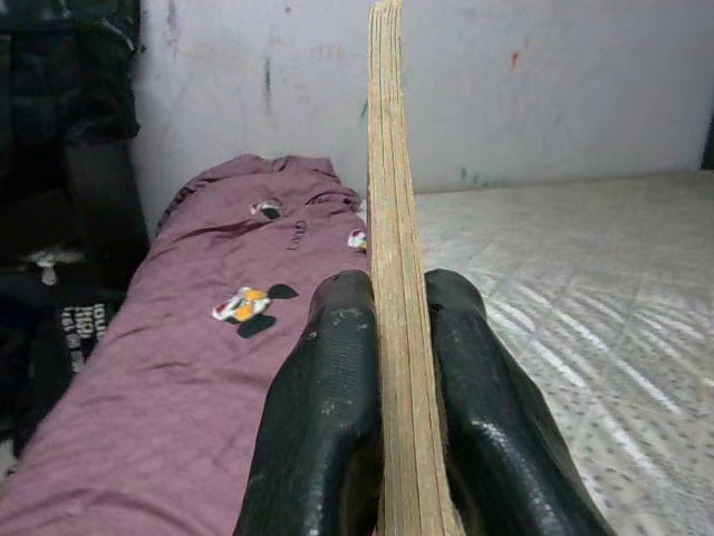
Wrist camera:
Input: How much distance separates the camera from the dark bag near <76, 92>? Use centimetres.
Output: 84.3cm
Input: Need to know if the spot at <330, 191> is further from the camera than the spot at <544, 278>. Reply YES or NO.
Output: YES
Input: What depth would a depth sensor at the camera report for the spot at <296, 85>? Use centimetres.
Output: 122.8cm
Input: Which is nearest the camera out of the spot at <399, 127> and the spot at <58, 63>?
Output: the spot at <399, 127>
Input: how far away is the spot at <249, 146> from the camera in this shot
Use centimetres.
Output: 125.6cm
